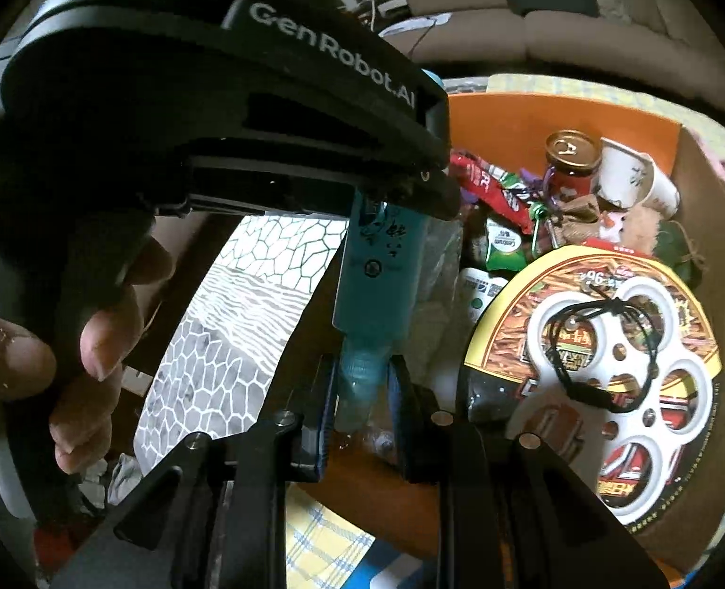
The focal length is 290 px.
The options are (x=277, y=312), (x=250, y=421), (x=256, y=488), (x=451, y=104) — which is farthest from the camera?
(x=277, y=312)

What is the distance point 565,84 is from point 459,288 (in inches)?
16.56

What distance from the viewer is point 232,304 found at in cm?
34.8

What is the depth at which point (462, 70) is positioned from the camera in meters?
0.71

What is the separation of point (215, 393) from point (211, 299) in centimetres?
14.6

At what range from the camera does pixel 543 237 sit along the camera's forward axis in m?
0.18

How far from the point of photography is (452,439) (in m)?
0.07

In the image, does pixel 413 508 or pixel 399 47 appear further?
pixel 399 47

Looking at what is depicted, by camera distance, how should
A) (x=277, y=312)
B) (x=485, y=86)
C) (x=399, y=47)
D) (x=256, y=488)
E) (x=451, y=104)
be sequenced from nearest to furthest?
1. (x=256, y=488)
2. (x=451, y=104)
3. (x=277, y=312)
4. (x=485, y=86)
5. (x=399, y=47)

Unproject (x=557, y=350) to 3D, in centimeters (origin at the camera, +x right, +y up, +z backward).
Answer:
(8.4, -2.4, -10.3)

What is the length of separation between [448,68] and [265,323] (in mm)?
971

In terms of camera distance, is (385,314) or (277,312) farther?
(277,312)

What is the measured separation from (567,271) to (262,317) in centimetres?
29.0

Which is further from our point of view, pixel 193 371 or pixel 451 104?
pixel 193 371

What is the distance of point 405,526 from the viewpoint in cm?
9.1

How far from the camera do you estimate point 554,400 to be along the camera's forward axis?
0.10 m

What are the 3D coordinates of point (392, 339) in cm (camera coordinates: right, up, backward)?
(1.2, -1.7, -11.3)

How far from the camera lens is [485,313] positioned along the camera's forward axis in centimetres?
14.3

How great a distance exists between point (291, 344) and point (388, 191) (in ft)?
0.32

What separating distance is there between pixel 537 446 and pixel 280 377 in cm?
12.5

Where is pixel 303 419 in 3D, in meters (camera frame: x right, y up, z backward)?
(-0.017, -0.037, -0.079)

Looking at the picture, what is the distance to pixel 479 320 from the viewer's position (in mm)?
143

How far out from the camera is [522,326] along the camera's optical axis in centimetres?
13.1
